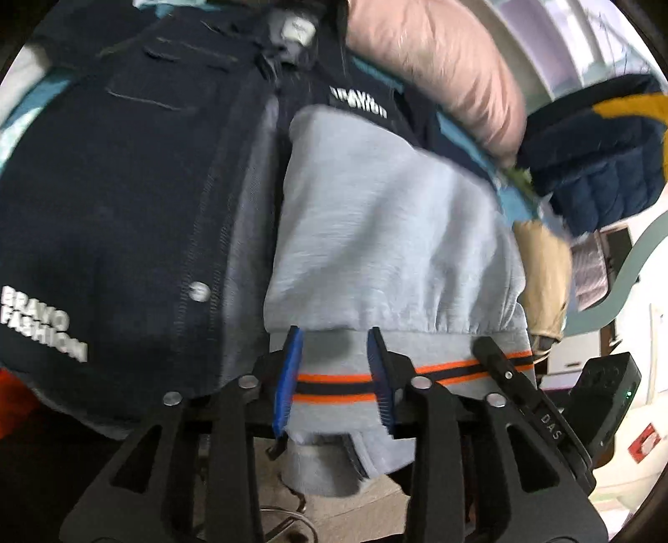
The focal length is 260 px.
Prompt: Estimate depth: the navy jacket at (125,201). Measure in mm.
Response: 132

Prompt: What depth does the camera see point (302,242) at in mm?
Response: 169

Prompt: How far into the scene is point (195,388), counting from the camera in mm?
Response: 138

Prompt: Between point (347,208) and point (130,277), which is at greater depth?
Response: point (347,208)

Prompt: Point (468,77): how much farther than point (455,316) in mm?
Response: 185

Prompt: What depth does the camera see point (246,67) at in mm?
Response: 226

